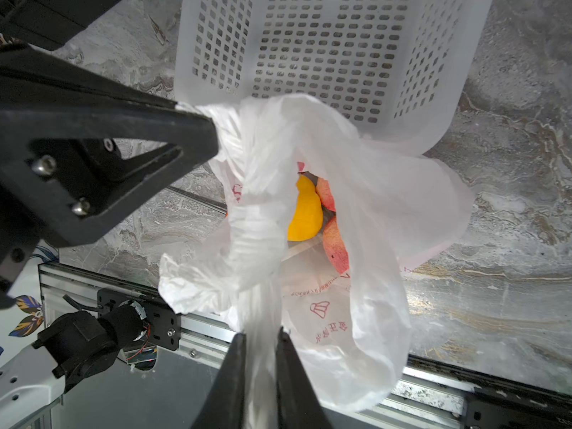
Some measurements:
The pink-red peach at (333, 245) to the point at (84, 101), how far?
235 millimeters
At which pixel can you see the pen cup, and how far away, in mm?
not in view
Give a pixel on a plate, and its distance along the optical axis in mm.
no plate in this image
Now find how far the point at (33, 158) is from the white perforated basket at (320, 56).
321 millimeters
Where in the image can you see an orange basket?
no orange basket in view
